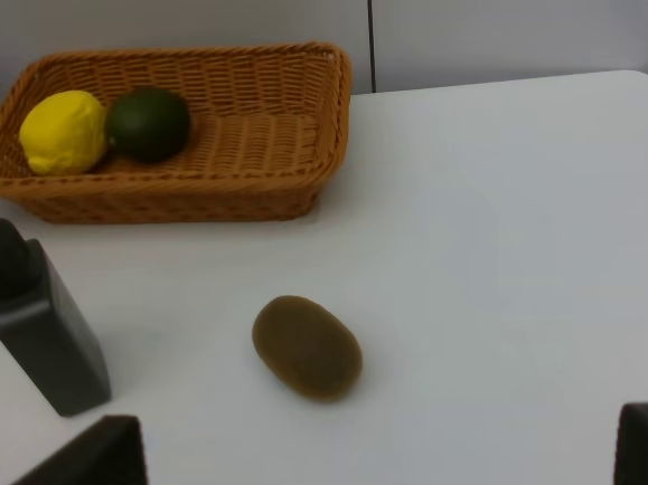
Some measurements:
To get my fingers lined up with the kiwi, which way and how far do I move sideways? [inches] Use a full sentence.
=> The lateral shift required before the jaws line up with the kiwi is 1.3 inches to the left.
